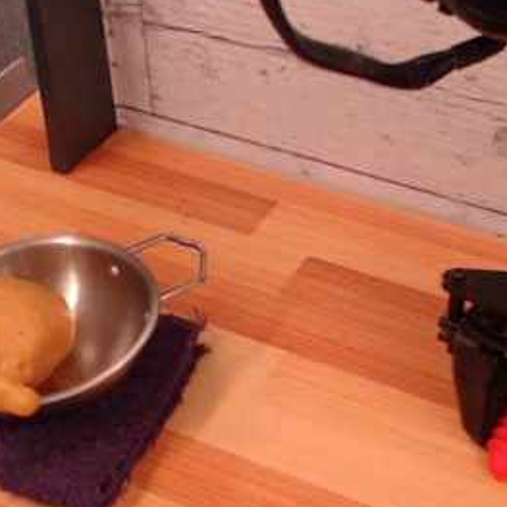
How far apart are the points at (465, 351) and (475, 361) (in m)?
0.005
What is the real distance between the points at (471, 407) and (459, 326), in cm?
3.2
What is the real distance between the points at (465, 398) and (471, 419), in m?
0.011
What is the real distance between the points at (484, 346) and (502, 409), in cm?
4.6
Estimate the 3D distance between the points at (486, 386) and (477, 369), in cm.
0.8
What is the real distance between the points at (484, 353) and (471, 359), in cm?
0.7
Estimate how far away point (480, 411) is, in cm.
44.5
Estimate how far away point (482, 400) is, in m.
0.440
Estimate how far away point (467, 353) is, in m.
0.430
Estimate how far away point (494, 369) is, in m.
0.433
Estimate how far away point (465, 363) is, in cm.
43.3
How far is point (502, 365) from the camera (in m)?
0.441
